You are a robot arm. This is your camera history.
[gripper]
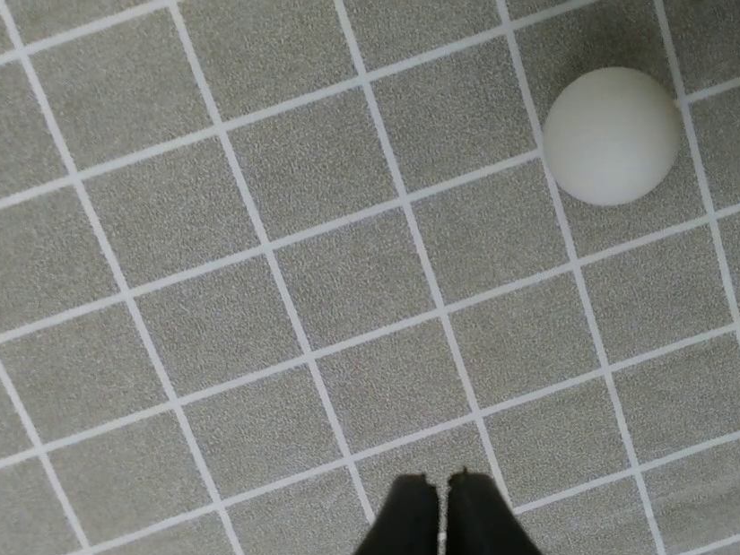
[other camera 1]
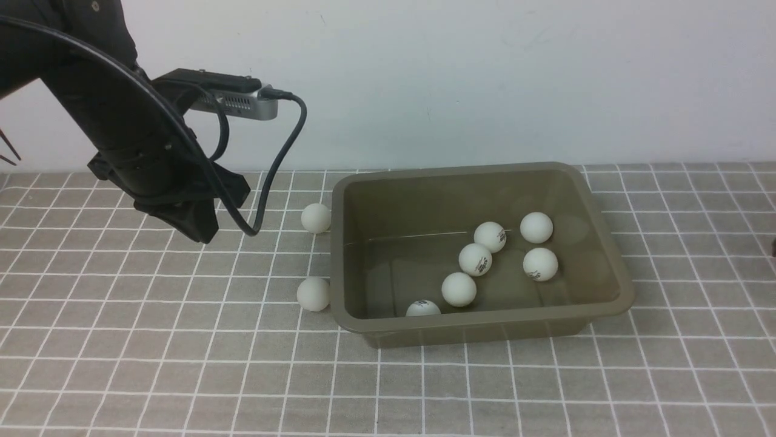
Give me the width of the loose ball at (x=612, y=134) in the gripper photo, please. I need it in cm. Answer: 4.0 cm.
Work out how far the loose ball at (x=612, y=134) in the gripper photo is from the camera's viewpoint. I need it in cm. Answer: 23.2 cm.
